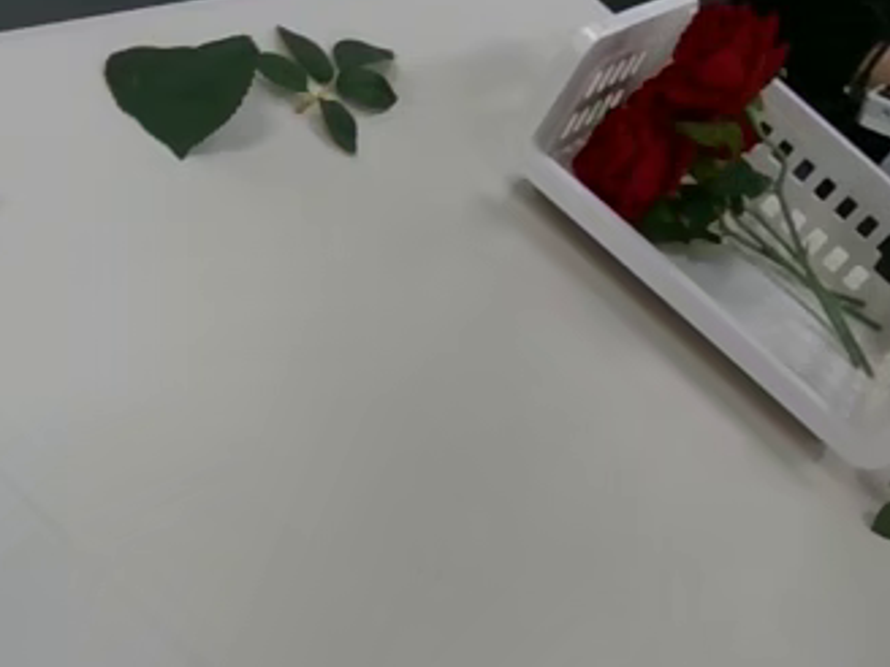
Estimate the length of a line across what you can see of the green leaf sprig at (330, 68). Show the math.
Actual size ≈ 8.7 cm
Edge pixels: (284, 28), (378, 110)
Apparent size = √((378 − 284)² + (110 − 28)²) = 125 px
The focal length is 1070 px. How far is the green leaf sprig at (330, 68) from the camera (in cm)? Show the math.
Distance = focal length × actual size ÷ apparent size = 1070 × 8.7 ÷ 125 = 74.5 cm
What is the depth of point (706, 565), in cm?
62.6
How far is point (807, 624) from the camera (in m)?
0.641
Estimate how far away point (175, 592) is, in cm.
43.0
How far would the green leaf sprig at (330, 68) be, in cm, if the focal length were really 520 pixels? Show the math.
Distance = focal length × actual size ÷ apparent size = 520 × 8.7 ÷ 125 = 36.2 cm
